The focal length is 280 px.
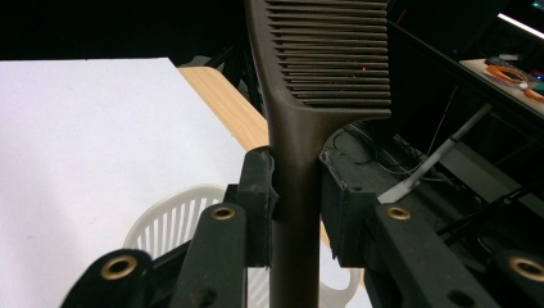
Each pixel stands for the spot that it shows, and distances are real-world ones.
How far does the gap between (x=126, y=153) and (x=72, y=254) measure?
118 mm

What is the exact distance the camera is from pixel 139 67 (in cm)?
42.5

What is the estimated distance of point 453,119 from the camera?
53.94 inches

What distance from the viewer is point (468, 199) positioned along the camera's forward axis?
5.463ft

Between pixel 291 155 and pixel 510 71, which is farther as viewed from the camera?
pixel 510 71

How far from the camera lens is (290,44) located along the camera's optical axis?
9.4 centimetres

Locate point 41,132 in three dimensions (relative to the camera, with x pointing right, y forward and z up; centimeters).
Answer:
(-23.7, 28.6, 2.1)

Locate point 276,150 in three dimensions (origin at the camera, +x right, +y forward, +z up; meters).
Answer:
(0.002, 0.094, 0.001)

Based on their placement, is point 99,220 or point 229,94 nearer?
point 99,220

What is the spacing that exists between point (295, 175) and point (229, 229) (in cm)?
3.5

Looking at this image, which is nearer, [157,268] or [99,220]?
[157,268]

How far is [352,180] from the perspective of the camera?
0.256 ft

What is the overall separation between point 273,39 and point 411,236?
0.072 m

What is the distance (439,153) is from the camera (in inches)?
51.80

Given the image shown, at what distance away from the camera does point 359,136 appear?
1747mm

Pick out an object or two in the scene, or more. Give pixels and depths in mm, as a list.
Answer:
- comb [302, 128]: 91 mm
- basket [168, 222]: 183 mm

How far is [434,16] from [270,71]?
1.213m

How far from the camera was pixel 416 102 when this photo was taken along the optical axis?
1364 mm
